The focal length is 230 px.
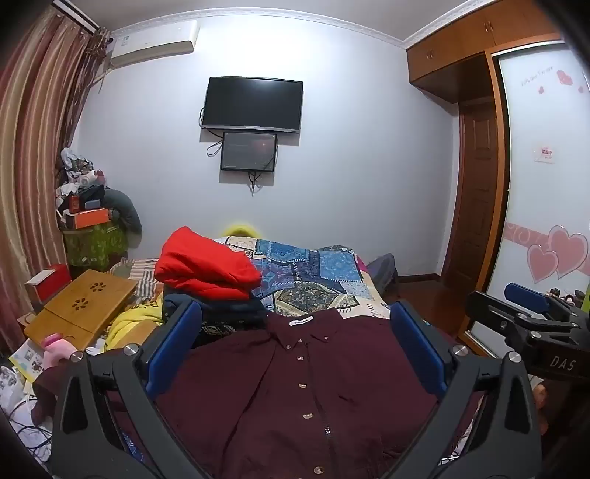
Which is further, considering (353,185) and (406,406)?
(353,185)

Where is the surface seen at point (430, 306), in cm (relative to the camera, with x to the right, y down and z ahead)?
(115.8, 59.5, 165.4)

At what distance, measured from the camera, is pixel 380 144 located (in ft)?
5.645

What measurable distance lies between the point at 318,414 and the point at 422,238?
7.265 ft

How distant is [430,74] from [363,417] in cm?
223.7

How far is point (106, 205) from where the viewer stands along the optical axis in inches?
45.06

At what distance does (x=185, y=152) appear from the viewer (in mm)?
1480

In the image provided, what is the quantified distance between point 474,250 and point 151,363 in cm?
235.8

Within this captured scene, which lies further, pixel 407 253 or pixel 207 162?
pixel 407 253

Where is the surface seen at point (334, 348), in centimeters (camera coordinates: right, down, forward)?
(7.7, 22.3, 41.7)

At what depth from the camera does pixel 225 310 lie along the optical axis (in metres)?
0.477

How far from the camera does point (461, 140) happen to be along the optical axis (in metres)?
1.725

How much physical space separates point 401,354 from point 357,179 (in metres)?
1.608

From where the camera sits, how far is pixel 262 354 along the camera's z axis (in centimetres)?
42.5

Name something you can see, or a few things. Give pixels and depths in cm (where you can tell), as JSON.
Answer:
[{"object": "wardrobe", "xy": [545, 177]}, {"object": "dark maroon button-up shirt", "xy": [295, 390], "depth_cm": 30.4}, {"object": "folded red garment", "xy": [207, 265], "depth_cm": 46.0}, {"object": "patchwork bedspread", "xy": [313, 268], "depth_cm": 97.2}, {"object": "wooden lap table", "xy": [81, 306]}]

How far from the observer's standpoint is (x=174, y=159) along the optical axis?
4.836 ft

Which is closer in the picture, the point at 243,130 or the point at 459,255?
the point at 243,130

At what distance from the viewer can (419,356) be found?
0.081 meters
